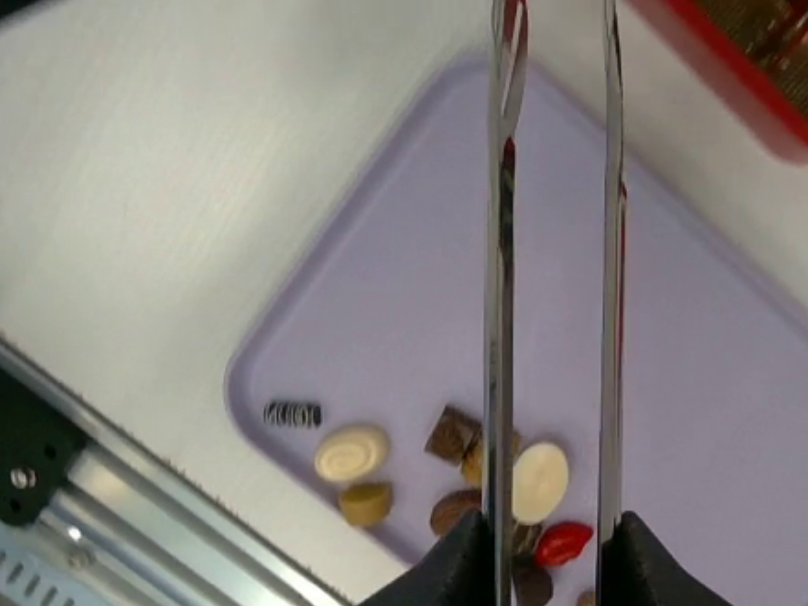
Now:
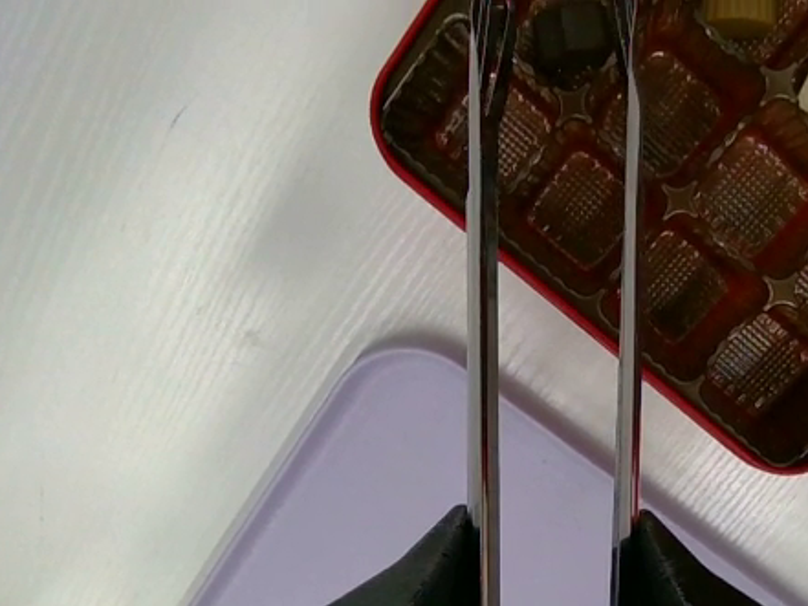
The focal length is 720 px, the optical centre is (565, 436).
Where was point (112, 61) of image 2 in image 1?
out of view
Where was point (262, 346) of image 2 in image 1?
[350, 60]
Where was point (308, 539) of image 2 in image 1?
[376, 259]
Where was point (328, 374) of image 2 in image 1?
[410, 91]
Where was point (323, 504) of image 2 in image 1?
[394, 223]
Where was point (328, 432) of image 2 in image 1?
[405, 149]
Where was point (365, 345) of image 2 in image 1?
[447, 62]
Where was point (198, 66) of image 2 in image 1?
out of view
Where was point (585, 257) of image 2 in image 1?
out of view
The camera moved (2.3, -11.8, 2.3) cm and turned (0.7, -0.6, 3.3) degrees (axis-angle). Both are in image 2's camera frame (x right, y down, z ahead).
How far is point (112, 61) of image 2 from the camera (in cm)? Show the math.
In image 1: out of view, so can't triangulate
Depth by eye ≈ 26.1 cm
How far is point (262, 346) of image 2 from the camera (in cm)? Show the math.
In image 1: (350, 60)
Lens distortion: small
With the camera's turn undone = (350, 60) rotated by (-0.7, 0.6, -3.3) degrees = (339, 85)
Disparity in y = 85 − 346 = -261 px
Pixels from centre = 85 − 436 = -351 px
Depth = (focal length × move down − pixels from centre × move ahead) ÷ disparity = (720 × (-11.8) − (-351) × 2.3) ÷ (-261) = (-8496 − (-807.3)) ÷ (-261) = -7688.7 ÷ (-261) = 29.5 cm
